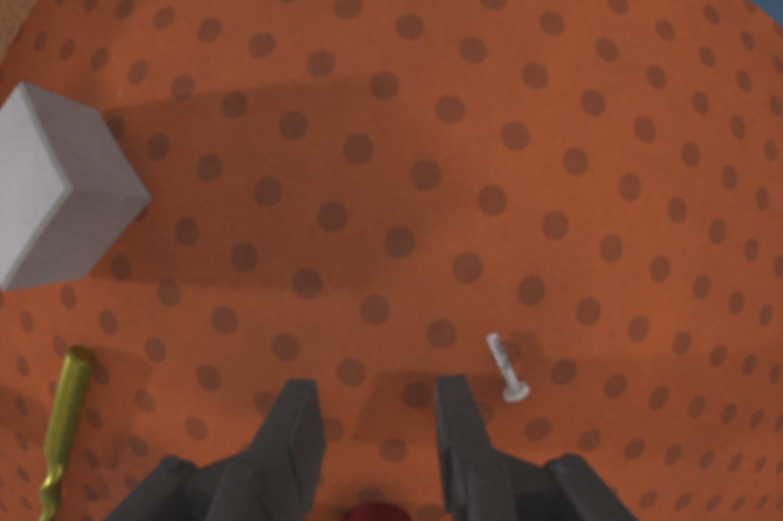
<question>Give the horizontal offset in the image from the fingertips to the drill bit. No need to be exact.</question>
<answer>Left by 11 cm.</answer>
<question>the cube at <48, 189> relative to the jaws, all three axes please
No need to be exact.</question>
<answer>Left by 8 cm; up by 6 cm; back by 2 cm.</answer>
<question>Which way to the bolt from the tool tip, left or right?</question>
<answer>Right.</answer>
<question>Follow the gripper's pointing line: does it get within 2.9 cm of point <520, 349>?</question>
<answer>No.</answer>
<question>Along the hand's up/down axis, how far is the drill bit from the gripper's pointing line? No need to be exact.</question>
<answer>Down by 2 cm.</answer>
<question>teleop check: sideways distance from claw to point <602, 93>? No need to be exact.</question>
<answer>Right by 7 cm.</answer>
